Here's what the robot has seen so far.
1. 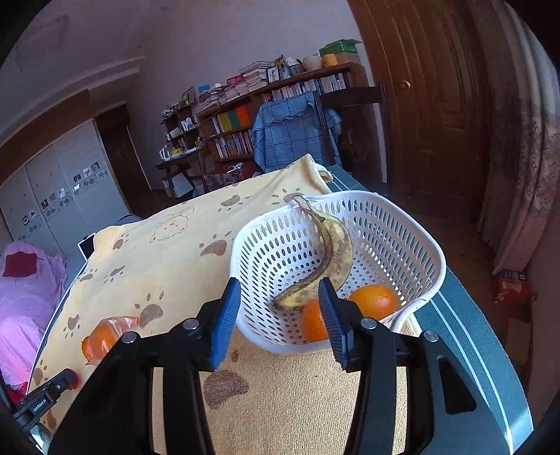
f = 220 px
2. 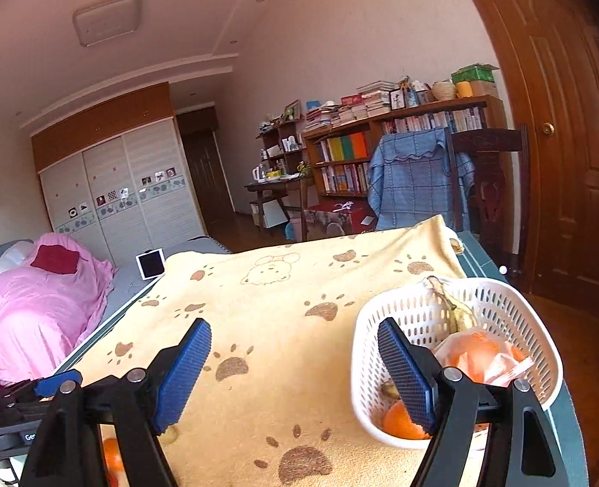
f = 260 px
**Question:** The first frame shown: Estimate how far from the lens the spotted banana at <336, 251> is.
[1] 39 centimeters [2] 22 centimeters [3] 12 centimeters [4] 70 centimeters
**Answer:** [2]

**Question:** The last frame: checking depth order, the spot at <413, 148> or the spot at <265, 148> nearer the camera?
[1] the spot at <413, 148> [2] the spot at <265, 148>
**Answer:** [1]

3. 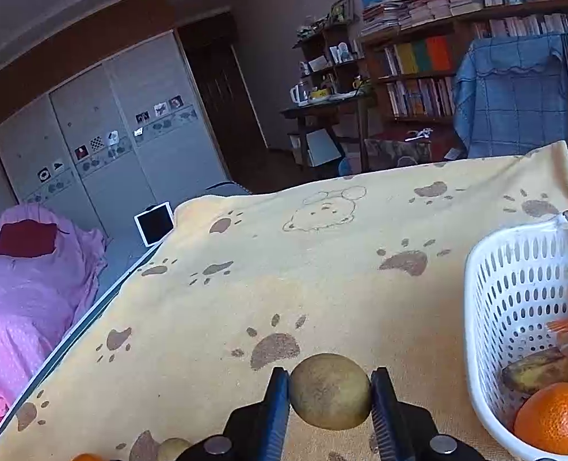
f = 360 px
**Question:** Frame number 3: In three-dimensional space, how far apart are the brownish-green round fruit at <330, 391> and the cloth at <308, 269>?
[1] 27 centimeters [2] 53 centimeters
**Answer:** [1]

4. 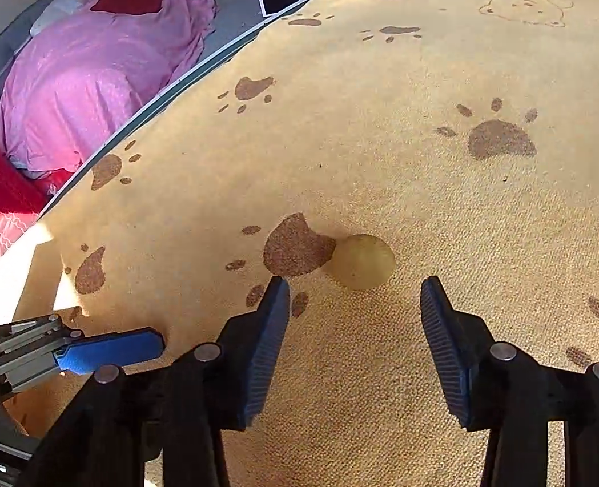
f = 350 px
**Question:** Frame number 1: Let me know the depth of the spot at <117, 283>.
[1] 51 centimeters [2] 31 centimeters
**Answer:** [2]

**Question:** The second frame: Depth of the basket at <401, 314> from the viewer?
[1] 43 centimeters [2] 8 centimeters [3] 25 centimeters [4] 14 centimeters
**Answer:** [3]

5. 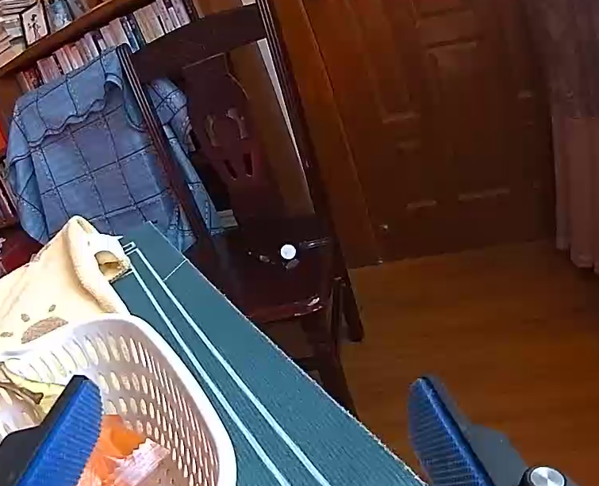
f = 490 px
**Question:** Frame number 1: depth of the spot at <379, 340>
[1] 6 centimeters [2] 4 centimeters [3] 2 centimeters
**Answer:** [1]

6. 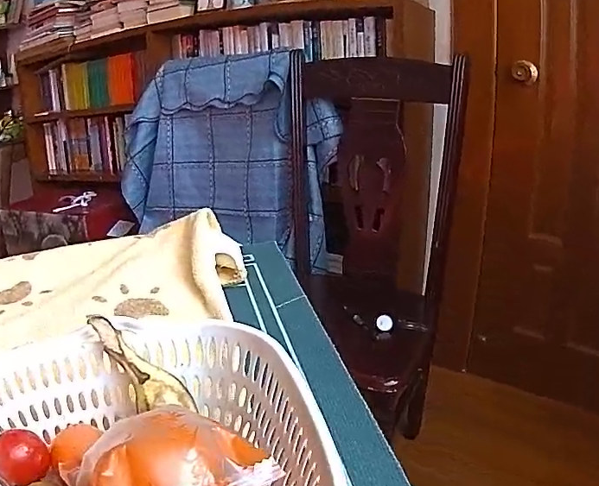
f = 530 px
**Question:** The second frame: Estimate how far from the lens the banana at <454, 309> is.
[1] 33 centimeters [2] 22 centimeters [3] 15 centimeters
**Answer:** [2]

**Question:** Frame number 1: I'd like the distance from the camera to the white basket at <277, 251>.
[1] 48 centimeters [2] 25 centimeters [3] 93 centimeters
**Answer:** [2]

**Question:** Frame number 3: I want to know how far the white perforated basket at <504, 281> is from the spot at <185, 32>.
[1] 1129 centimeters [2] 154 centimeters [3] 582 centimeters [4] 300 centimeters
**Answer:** [3]

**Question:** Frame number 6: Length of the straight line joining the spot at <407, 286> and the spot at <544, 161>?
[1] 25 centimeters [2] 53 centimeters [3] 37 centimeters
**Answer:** [2]

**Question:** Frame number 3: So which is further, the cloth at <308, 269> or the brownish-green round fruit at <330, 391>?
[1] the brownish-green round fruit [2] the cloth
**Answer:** [2]

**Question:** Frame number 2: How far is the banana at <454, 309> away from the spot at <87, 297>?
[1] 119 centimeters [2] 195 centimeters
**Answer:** [2]

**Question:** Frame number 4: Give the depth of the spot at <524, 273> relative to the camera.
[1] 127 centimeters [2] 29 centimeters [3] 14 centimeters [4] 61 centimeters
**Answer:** [3]

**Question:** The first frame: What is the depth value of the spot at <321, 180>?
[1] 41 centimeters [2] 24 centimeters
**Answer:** [1]

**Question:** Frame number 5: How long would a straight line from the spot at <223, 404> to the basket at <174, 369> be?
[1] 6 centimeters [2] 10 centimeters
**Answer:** [2]

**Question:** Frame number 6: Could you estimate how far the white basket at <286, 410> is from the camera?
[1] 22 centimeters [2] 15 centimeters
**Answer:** [1]

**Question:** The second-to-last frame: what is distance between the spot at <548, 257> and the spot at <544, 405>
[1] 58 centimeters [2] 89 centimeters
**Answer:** [1]

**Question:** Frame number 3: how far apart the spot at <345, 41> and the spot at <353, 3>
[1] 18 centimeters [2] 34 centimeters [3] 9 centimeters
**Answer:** [2]

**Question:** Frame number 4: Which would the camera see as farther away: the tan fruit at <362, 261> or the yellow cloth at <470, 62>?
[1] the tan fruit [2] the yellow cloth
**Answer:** [2]

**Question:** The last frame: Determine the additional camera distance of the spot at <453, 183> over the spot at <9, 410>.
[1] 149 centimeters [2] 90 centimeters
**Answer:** [2]

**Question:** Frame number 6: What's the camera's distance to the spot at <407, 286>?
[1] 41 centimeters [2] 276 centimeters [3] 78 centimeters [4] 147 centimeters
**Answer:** [4]

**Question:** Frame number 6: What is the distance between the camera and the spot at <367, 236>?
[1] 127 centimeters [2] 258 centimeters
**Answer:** [1]

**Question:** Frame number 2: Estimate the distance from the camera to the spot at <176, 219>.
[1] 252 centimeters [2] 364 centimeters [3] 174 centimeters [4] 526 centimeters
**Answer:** [2]

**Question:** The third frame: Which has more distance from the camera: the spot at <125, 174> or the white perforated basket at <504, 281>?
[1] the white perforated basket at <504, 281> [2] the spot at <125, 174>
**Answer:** [2]

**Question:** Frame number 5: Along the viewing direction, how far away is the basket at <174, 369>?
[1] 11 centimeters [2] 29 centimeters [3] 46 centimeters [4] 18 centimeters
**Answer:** [4]

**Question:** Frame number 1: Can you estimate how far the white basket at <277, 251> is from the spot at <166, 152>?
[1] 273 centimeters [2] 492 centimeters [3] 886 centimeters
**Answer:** [1]

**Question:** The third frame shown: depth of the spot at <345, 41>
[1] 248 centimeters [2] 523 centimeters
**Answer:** [1]

